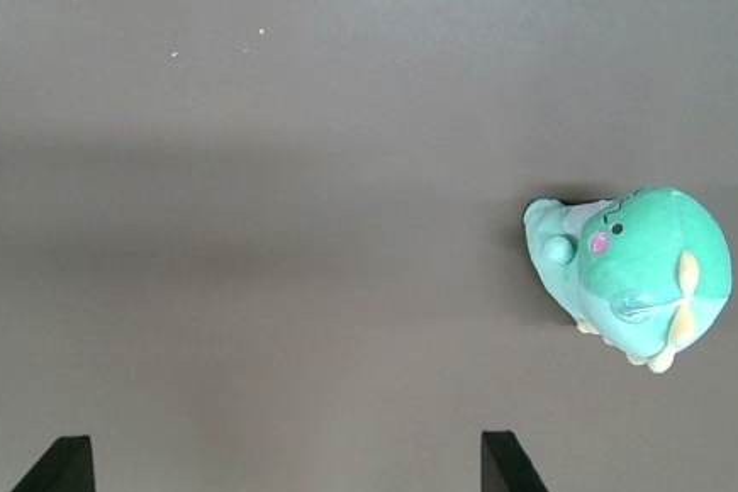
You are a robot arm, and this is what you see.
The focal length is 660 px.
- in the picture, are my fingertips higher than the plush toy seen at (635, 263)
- No.
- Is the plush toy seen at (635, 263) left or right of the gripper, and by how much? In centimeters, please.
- 22.2 centimeters right, approximately.
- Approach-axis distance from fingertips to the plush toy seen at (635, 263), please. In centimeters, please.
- I'd say 28.3 centimeters.
